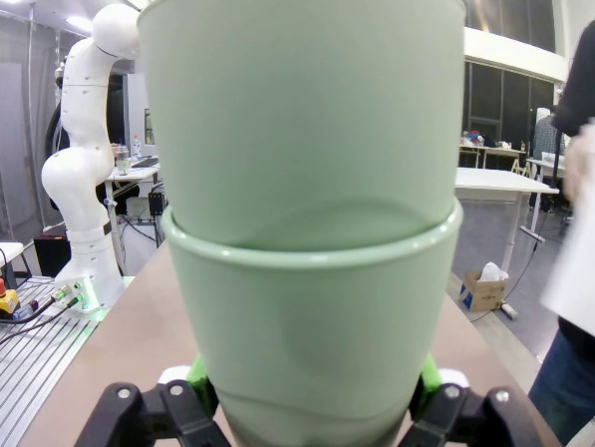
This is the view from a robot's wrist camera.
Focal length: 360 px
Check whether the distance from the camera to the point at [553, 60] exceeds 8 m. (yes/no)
No
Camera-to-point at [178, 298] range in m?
~0.60 m
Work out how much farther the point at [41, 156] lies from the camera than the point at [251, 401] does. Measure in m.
~3.59 m
